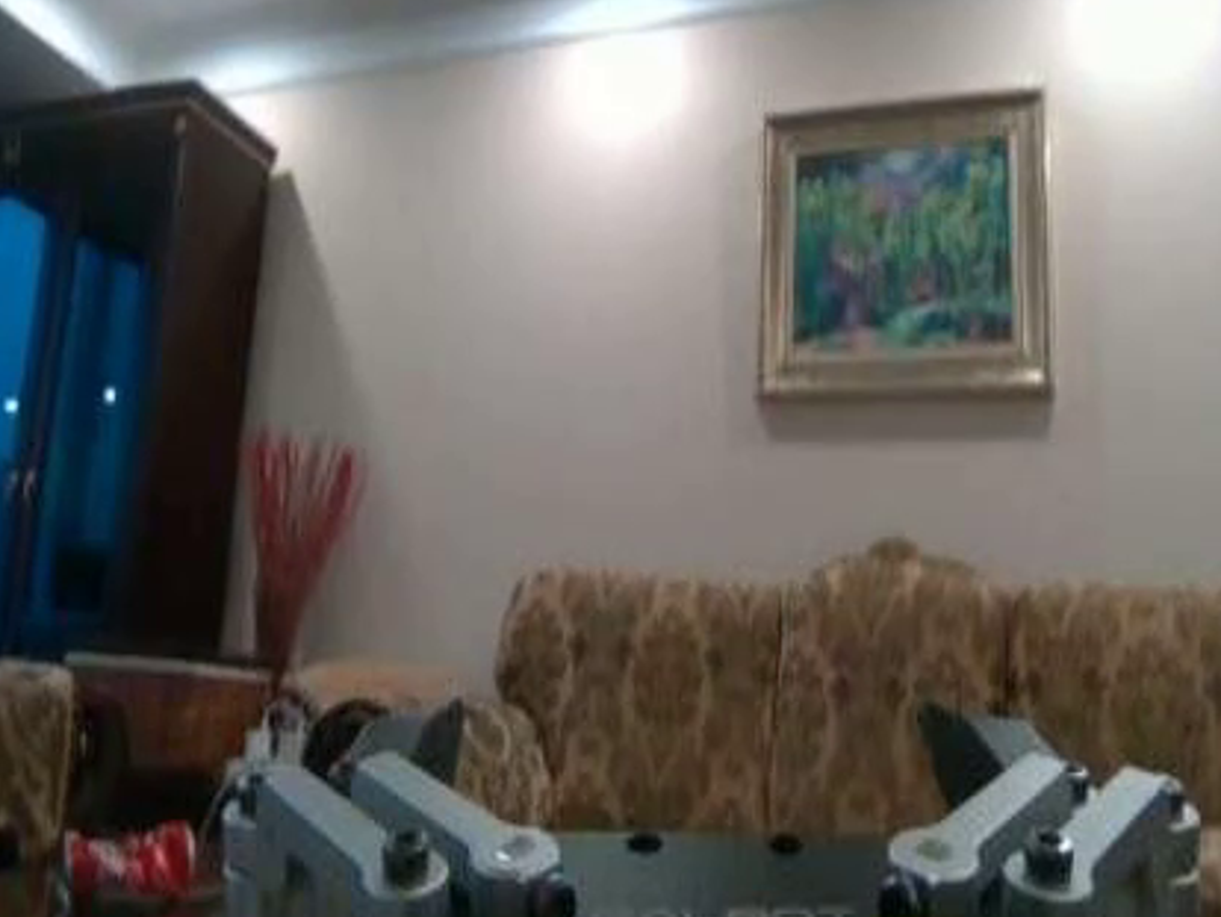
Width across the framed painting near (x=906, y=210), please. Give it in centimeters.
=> 75 cm.
